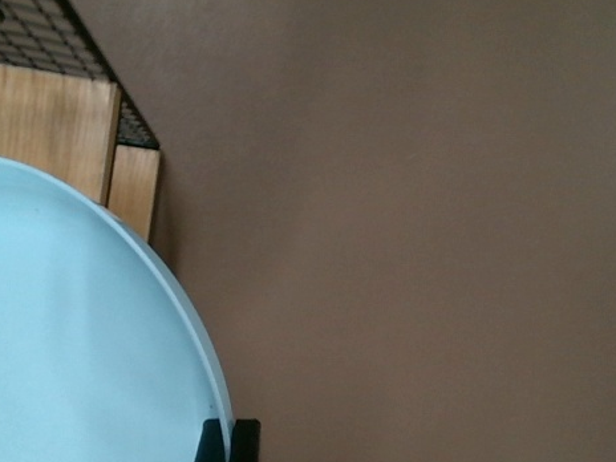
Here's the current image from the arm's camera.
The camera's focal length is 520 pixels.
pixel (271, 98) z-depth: 39.1 centimetres
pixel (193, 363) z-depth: 15.5 centimetres
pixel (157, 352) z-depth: 15.8 centimetres
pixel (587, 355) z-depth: 42.7 centimetres
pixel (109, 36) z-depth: 37.3 centimetres
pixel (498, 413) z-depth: 41.3 centimetres
